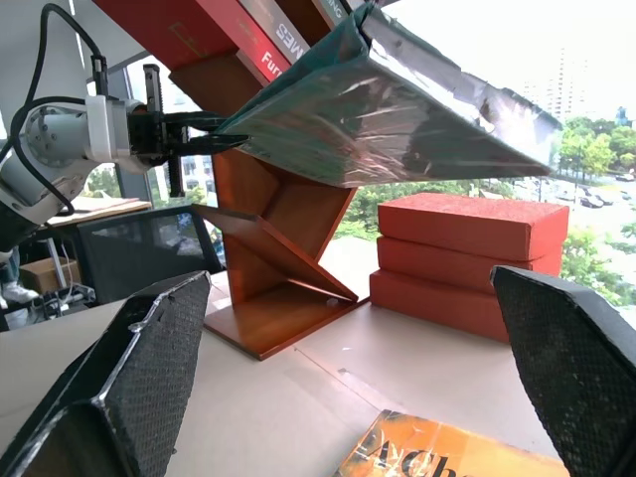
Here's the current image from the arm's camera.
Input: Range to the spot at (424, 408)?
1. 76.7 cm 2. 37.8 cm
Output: 2
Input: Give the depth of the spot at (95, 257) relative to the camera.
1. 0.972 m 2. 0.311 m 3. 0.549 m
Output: 1
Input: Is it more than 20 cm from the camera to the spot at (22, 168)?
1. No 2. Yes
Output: 2
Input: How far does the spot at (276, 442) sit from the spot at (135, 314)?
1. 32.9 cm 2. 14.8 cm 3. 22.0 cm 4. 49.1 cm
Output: 1
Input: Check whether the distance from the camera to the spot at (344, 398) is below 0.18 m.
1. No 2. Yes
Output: 1
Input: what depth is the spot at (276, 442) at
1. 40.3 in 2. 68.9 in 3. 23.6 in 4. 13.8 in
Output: 4
